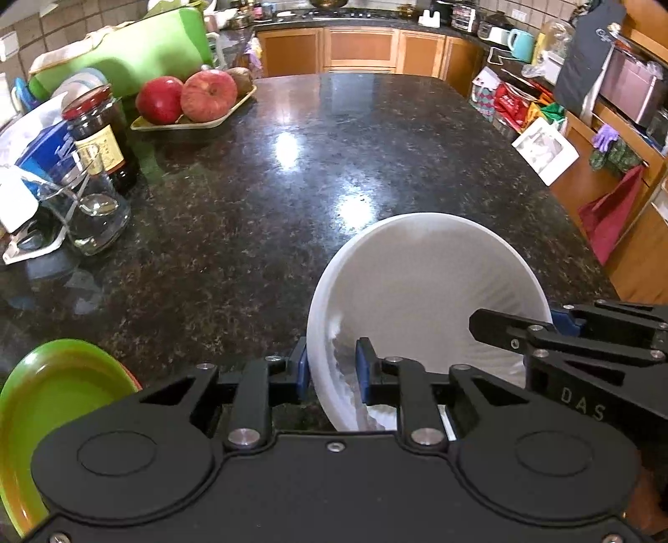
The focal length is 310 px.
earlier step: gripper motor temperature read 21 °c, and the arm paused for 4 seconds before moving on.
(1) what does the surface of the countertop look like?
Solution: it's dark and glossy with brownish speckles all over.
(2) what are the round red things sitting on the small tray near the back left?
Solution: they look like pomegranates.
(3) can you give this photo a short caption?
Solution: a black robot gripper reaches toward a white bowl on a kitchen counter.
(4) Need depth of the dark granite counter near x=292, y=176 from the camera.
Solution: around 11.5 inches
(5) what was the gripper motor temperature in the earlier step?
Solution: it was 21 °c.
